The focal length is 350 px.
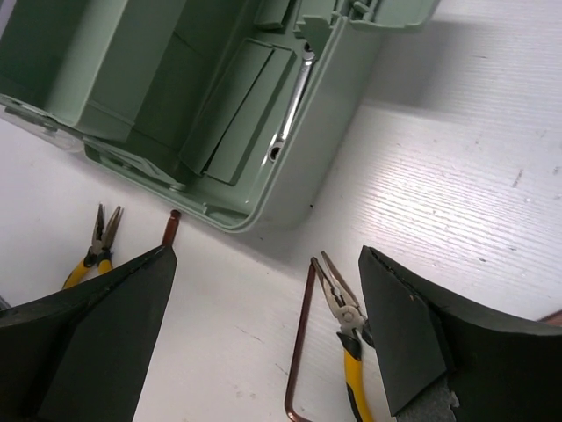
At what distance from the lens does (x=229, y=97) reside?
0.390 m

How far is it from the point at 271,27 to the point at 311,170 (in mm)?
203

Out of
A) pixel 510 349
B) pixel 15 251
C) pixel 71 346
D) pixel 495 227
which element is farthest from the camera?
pixel 15 251

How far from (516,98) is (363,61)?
12.6cm

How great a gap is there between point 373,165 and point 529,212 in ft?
0.411

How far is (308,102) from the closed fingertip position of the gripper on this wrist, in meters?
0.127

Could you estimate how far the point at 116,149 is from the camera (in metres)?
0.275

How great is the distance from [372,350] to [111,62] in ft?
0.992

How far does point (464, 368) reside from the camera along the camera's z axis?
2.65 inches

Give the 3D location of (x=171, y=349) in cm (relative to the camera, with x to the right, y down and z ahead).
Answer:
(-12.0, 14.6, 37.5)

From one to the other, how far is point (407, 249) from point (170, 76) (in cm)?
28.9

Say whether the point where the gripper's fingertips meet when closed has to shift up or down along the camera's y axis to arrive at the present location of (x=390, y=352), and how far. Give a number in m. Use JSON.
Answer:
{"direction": "down", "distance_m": 0.028}

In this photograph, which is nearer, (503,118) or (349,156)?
(503,118)

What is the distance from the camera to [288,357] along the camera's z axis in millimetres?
315

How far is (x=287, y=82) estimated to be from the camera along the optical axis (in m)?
0.367

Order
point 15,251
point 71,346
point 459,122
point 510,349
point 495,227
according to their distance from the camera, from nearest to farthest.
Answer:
point 510,349 < point 71,346 < point 495,227 < point 459,122 < point 15,251

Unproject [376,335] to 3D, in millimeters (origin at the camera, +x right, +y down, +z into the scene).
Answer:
(35, 44, 127)

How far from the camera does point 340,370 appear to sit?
0.961ft

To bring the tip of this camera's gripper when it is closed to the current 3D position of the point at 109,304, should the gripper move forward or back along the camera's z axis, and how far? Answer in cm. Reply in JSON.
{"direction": "back", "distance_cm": 5.6}

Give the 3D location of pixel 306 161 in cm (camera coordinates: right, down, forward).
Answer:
(1.9, -4.3, 26.8)

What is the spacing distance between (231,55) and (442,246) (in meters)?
0.308

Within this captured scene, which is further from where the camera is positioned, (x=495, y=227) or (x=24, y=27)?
(x=24, y=27)

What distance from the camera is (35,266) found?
512 millimetres

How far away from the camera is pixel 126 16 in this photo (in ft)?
0.813

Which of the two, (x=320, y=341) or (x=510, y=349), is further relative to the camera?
(x=320, y=341)

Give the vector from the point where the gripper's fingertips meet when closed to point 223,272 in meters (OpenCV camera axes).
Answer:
(-0.055, 0.042, 0.214)

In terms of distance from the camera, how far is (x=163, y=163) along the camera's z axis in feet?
1.297
